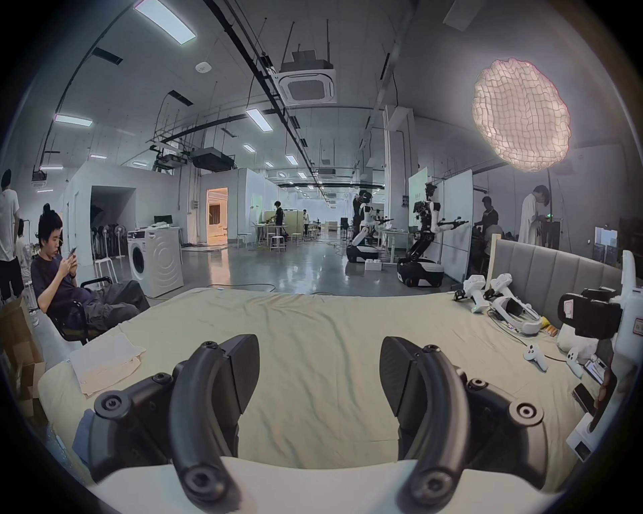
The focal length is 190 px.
(1) What distance separates pixel (252, 283) from the camera?
Solution: 2.62 metres
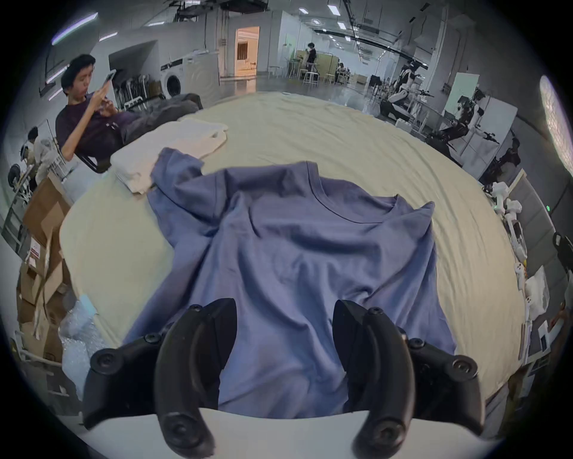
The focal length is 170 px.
(2) What distance separates pixel (151, 280) from the camera?
Solution: 0.16 metres
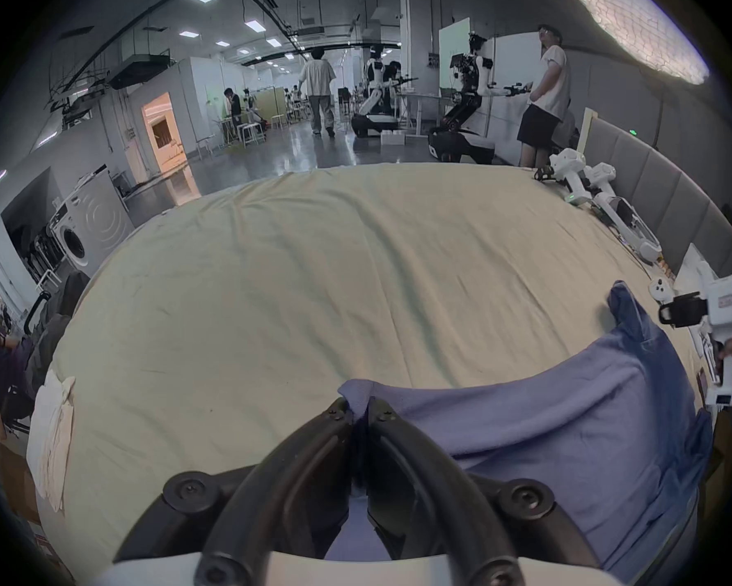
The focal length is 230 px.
(3) What distance separates pixel (506, 148) from the camera?
Solution: 2.15 metres
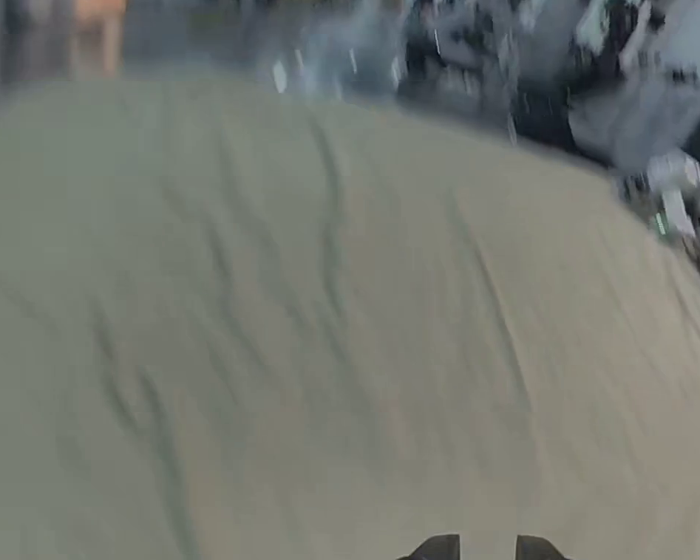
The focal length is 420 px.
(4) What distance separates pixel (612, 403) from the camera?
Solution: 0.33 metres
